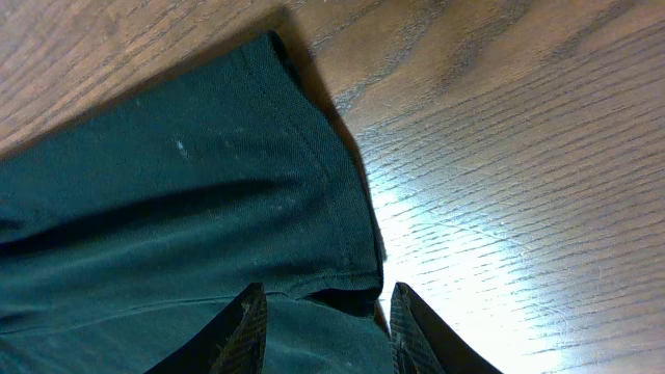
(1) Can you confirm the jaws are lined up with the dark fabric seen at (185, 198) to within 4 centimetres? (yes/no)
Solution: no
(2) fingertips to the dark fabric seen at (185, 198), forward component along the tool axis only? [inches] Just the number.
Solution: 4
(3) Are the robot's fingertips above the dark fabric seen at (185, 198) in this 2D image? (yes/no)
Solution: no
